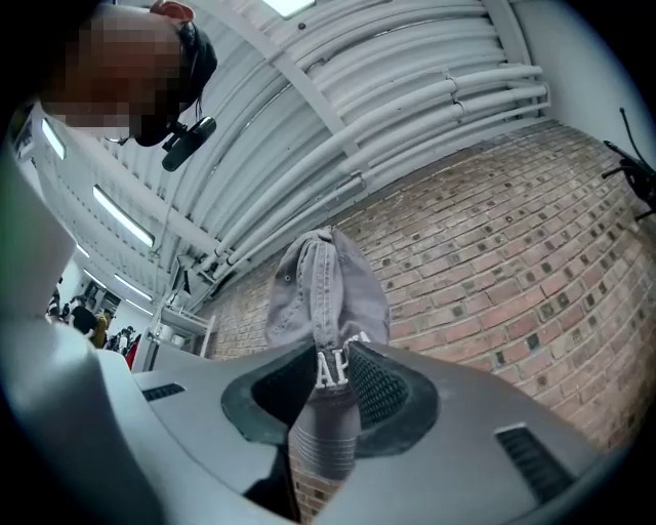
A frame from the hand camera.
I'd like to know which is nearer the camera: the surface at 263,294 or the cap at 326,287. The cap at 326,287
closer to camera: the surface at 275,238 or the surface at 367,196? The surface at 367,196
The surface at 275,238 to the surface at 234,330, how far in metres? 0.897 m
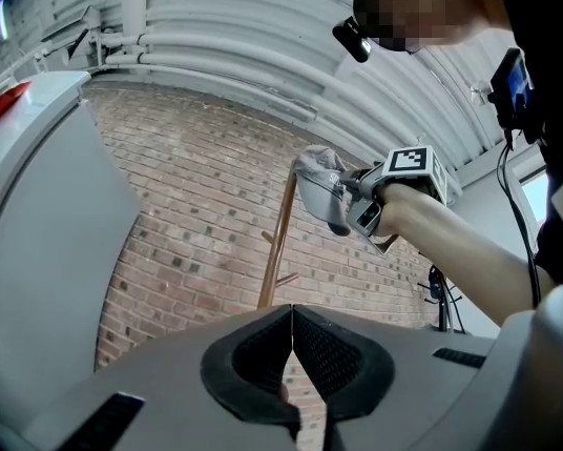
I'd like to know which is nearer the camera: the brick wall at 197,233 or the cap at 316,184. The cap
closer to camera: the stand at 275,240 or the surface at 334,166? The surface at 334,166
The surface at 374,157 to the stand at 275,240, how far in metres? 1.416 m
